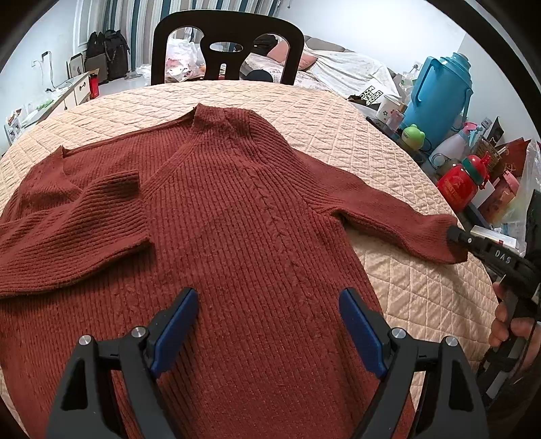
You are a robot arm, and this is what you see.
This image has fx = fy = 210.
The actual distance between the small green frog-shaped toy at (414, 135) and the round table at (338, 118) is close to 224 mm.
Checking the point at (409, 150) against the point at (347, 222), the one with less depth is the point at (347, 222).
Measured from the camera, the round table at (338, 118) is 333 mm away.
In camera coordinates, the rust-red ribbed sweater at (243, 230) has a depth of 145 mm.
